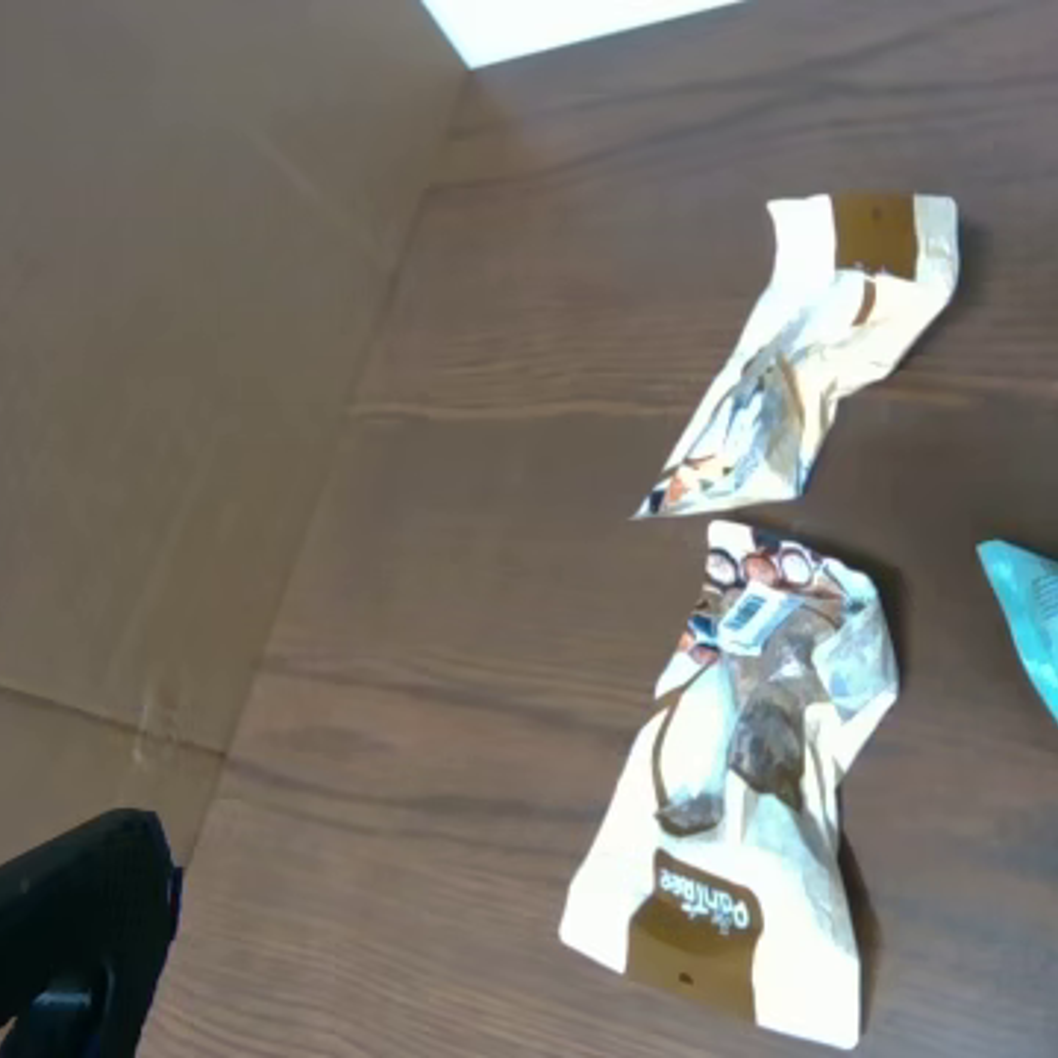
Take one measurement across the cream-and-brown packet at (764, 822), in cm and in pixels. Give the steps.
Physical size: about 20.0 cm
Edge pixels: (699, 999), (857, 575)
Apparent size = sqrt((857 - 699)^2 + (999 - 575)^2) = 452 px
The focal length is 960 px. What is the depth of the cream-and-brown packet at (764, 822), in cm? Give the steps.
Depth = focal length * physical size / apparent size = 960 * 20.0 / 452 = 42.5 cm
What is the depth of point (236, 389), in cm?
62.6
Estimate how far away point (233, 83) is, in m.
0.621
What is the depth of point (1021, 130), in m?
0.545
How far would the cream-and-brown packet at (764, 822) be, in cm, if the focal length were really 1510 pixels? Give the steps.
Depth = focal length * physical size / apparent size = 1510 * 20.0 / 452 = 66.8 cm
